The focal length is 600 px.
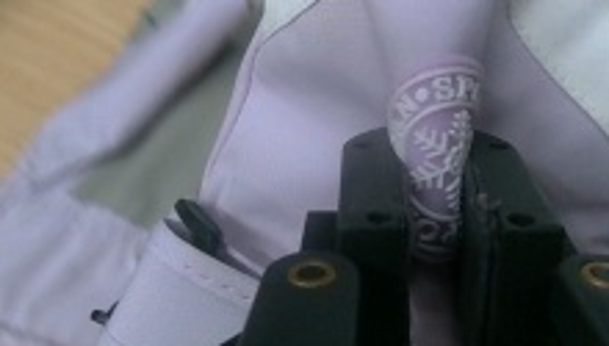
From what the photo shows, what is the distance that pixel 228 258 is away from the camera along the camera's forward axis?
13.7cm

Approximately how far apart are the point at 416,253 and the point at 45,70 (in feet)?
1.068

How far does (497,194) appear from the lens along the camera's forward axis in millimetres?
79

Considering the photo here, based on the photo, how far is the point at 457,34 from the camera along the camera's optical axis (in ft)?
0.277

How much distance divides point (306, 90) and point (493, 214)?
0.047m

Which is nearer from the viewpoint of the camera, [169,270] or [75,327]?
[169,270]

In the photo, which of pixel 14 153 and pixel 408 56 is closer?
pixel 408 56

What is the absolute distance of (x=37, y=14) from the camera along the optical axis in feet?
1.288

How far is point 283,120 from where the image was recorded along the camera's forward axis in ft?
0.391

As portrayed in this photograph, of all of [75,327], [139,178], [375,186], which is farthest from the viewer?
[139,178]

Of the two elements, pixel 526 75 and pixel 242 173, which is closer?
pixel 526 75

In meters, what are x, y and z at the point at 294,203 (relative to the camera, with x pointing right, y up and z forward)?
(-0.002, -0.006, 0.126)

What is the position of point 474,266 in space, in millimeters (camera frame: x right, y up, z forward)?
(23, -13, 80)

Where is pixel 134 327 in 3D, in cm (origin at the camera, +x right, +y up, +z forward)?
(-3.4, -3.2, 12.8)

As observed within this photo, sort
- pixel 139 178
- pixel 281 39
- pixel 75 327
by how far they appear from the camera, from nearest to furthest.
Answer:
pixel 281 39
pixel 75 327
pixel 139 178

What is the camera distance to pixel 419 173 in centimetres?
8.9

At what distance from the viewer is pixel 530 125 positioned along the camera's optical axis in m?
0.097

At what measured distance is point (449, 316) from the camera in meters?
0.094

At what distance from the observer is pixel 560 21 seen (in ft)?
0.292

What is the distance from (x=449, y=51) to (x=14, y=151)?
304 millimetres

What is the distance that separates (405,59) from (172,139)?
199 millimetres

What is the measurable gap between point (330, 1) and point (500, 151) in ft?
0.115

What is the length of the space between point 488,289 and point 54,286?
0.210 metres
